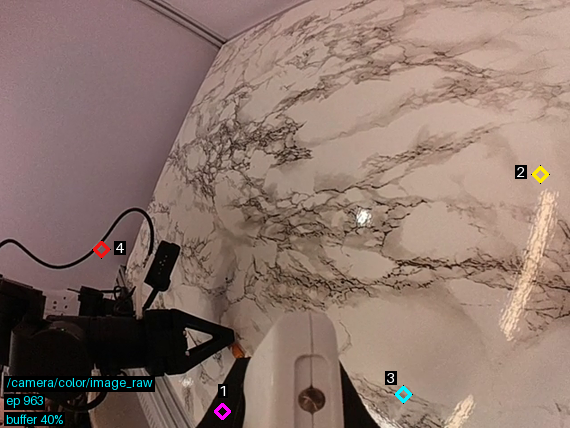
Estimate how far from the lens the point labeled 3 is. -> In this image, the depth of the point labeled 3 is roughly 18.4 centimeters.
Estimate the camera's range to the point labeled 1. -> In camera coordinates, the point labeled 1 has a depth of 6.3 centimeters.
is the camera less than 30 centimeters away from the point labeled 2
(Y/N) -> Y
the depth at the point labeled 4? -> The distance between the lens and the point labeled 4 is 75.9 centimeters.
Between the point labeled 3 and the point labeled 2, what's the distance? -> Taking depth into account, the point labeled 3 and the point labeled 2 are 18.0 centimeters apart.
